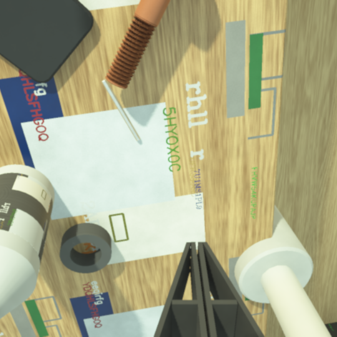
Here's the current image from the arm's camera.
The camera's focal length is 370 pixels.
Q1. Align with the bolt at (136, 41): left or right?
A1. left

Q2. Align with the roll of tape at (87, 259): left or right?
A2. left

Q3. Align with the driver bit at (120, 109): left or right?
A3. left

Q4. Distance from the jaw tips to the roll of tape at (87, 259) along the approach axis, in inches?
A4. 8.1 in

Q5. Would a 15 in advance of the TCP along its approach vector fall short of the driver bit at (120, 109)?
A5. no

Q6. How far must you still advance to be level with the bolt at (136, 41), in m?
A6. 0.188 m

